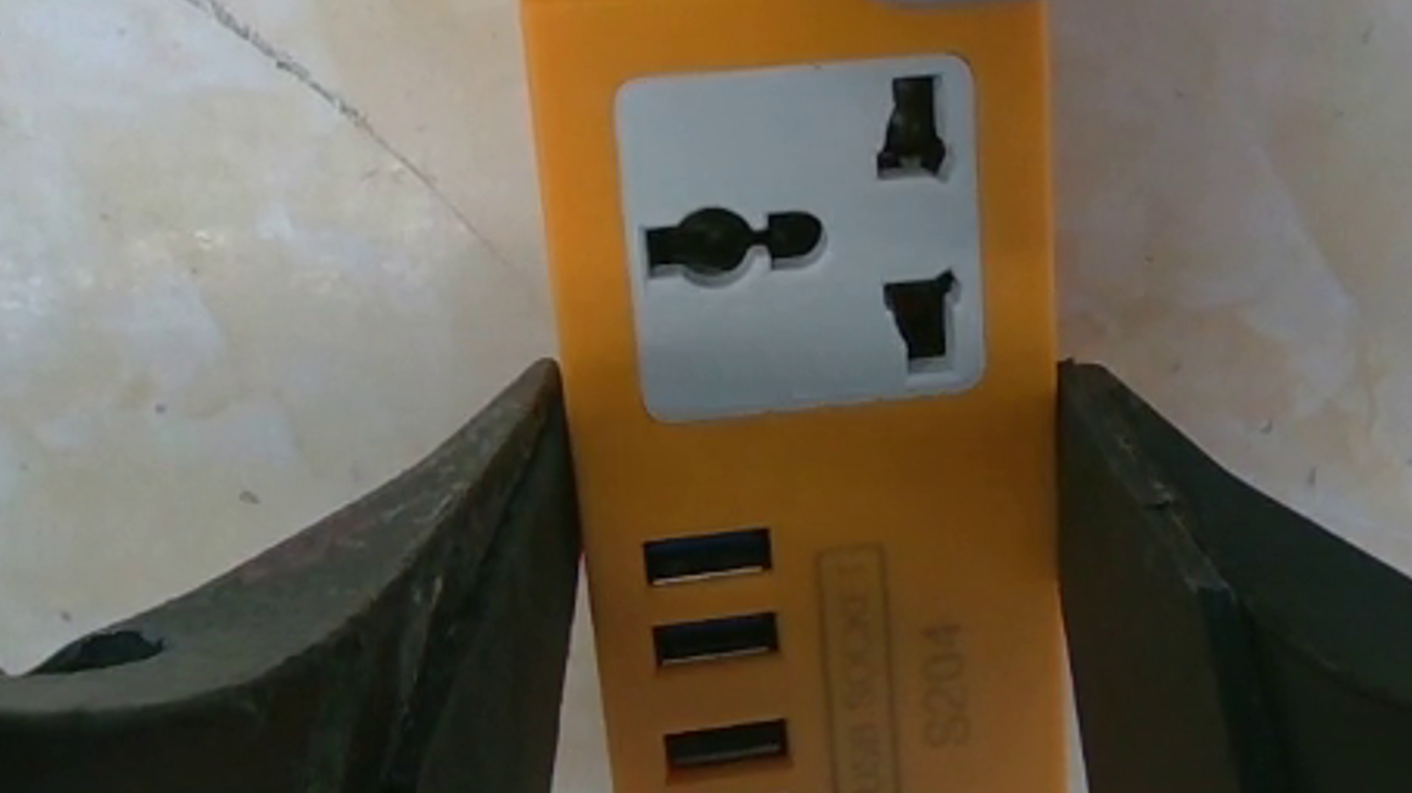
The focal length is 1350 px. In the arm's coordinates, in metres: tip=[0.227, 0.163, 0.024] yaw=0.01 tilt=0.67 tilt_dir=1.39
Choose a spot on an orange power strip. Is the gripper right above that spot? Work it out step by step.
Orange power strip: at (791, 135)
Going straight down, the gripper lands at: (836, 384)
Offset right in the picture ≈ -0.007 m
Offset up in the picture ≈ 0.031 m
Picture right, in the arm's axes = (cos(yaw), sin(yaw)) = (cos(0.01), sin(0.01)) = (1.000, 0.010)
Picture up, in the arm's axes = (-sin(yaw), cos(yaw)) = (-0.010, 1.000)
Move = offset right · picture right + offset up · picture up = -0.007 · (1.000, 0.010) + 0.031 · (-0.010, 1.000) = (-0.007, 0.031) m
New position = tip + move = (0.227, 0.163) + (-0.007, 0.031) = (0.220, 0.194) m
Length of the move = √((-0.007)² + 0.031²) = 0.032 m
Lined up (within 0.02 m)? 0.032 ≥ 0.02, so no
